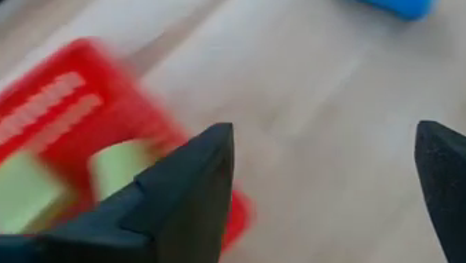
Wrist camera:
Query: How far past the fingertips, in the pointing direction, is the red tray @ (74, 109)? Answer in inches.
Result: 4.3 inches.
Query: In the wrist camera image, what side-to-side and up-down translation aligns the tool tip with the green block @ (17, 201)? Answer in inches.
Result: Left by 5.2 inches and down by 2.7 inches.
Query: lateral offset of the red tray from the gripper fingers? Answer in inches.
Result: Left by 4.7 inches.
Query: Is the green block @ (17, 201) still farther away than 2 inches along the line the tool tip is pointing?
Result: Yes.
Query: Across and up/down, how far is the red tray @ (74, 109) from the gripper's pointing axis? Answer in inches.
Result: Left by 4.7 inches and down by 1.7 inches.
